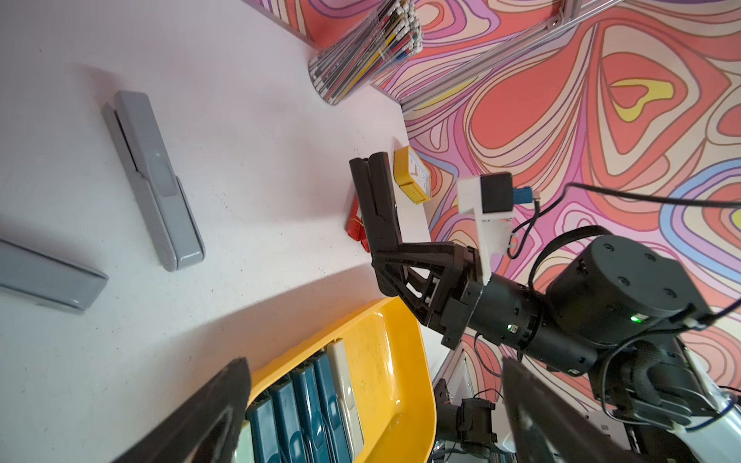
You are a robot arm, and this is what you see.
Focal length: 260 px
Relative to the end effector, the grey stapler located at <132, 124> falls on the left.
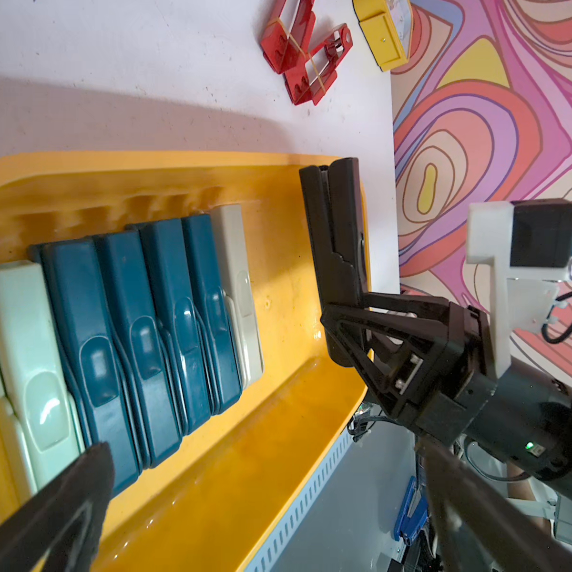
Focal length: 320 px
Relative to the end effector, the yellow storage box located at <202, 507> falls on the left.
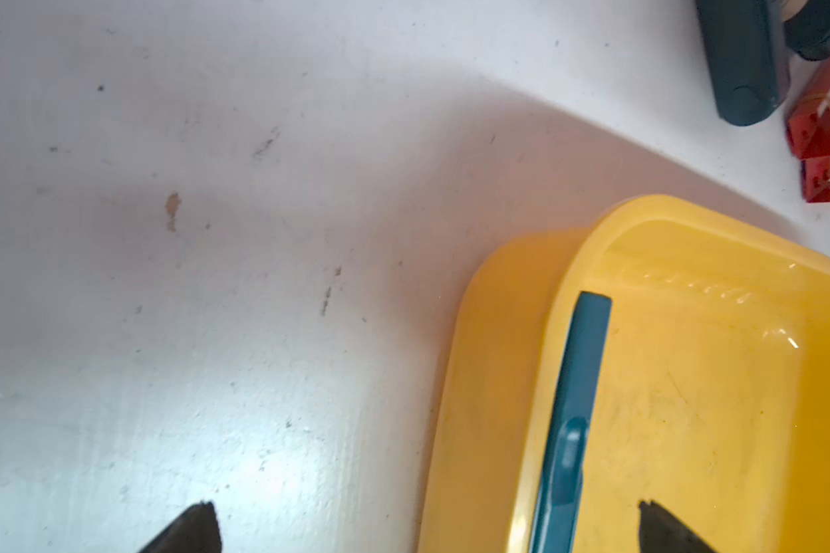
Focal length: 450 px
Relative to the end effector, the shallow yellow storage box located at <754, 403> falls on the right.
